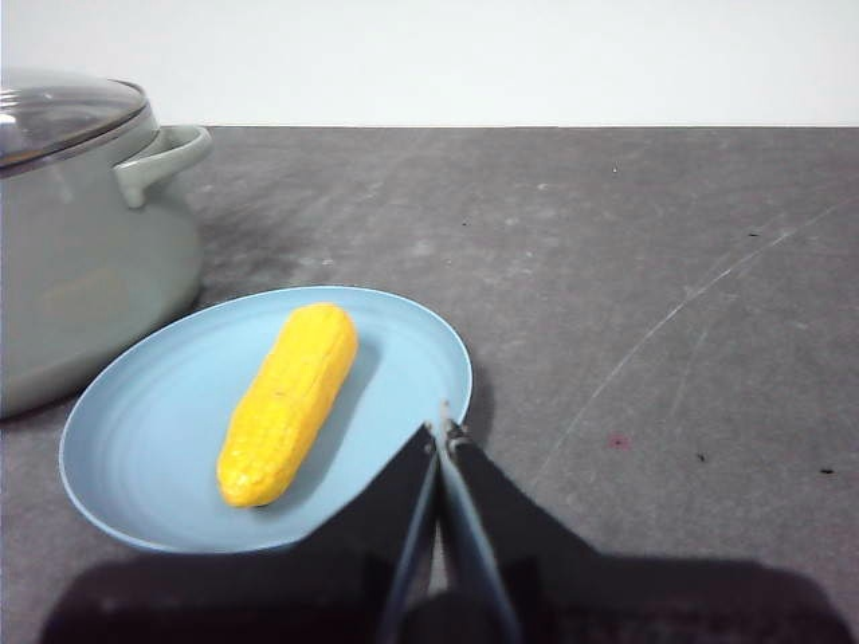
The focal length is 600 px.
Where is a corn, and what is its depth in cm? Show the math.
Position in the image: (289, 400)
Endpoints: (250, 386), (321, 427)
Span in pixels = sqrt((321 - 250)^2 + (427 - 386)^2) = 82 px
True span: about 3.8 cm
Distance from the camera = focal length * true span / span in pixels = 600 * 3.8 / 82 = 27.8 cm
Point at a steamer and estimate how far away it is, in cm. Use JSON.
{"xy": [81, 269], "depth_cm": 31.0}
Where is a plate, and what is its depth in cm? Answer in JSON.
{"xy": [149, 404], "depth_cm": 32.6}
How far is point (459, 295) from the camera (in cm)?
41.9
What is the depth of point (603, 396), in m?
0.322
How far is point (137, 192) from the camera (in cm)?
32.6
